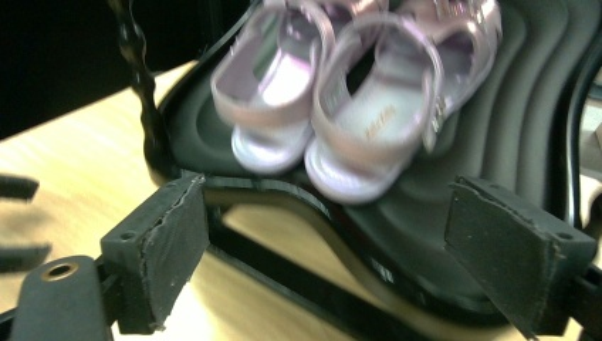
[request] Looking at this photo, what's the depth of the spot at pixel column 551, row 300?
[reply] 6.6 cm
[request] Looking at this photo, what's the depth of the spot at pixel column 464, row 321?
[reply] 14.3 cm
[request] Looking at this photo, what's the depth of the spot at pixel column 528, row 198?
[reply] 17.7 cm
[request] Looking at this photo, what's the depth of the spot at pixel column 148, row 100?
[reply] 21.5 cm
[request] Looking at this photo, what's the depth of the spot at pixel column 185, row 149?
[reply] 23.0 cm
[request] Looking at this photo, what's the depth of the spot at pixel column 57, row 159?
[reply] 36.4 cm
